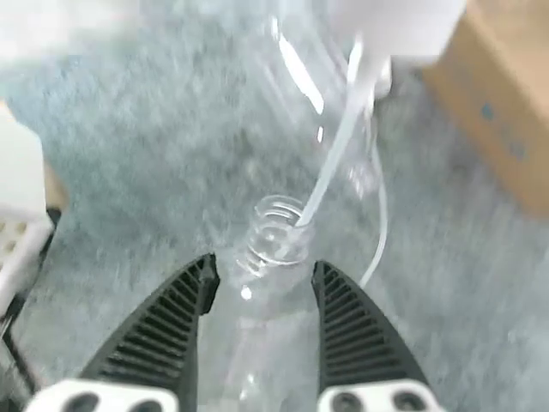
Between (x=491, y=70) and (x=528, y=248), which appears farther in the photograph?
(x=528, y=248)

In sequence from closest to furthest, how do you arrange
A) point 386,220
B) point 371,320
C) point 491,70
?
point 371,320 → point 491,70 → point 386,220

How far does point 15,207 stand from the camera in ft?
0.53

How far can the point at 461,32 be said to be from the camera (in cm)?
18.0

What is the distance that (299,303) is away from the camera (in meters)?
0.20

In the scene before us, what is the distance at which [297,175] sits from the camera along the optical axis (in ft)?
0.69

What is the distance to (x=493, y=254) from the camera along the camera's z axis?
21.2cm

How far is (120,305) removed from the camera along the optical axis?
0.640 ft

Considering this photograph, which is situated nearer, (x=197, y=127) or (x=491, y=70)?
(x=491, y=70)

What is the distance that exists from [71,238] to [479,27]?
218 millimetres

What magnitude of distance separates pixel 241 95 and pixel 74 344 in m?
0.15

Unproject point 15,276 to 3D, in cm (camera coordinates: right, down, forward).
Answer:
(-12.7, 3.3, 18.3)

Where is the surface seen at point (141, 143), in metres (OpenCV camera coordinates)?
(-0.077, -0.034, 0.210)

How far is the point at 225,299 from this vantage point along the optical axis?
19.8 centimetres

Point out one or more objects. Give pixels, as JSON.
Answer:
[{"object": "uncapped clear bottle", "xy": [273, 238]}]

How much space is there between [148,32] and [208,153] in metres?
0.08

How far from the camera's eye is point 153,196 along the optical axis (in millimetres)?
206

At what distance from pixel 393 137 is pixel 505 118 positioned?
55mm
